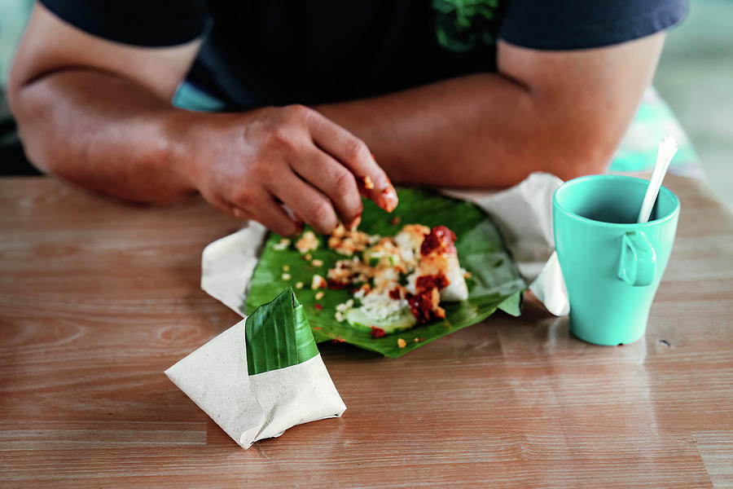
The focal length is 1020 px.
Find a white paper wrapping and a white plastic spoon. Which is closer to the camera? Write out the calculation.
White paper wrapping: pixel (501, 205), depth ≈ 79.1 cm
White plastic spoon: pixel (657, 175), depth ≈ 62.5 cm
Comparison: 62.5 < 79.1
Answer: white plastic spoon
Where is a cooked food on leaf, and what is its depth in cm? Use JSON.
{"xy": [396, 276], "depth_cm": 71.8}
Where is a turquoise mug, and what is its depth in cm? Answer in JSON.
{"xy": [611, 253], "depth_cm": 62.0}
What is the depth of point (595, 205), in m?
0.666
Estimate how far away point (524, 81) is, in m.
0.835
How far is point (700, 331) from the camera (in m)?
0.666
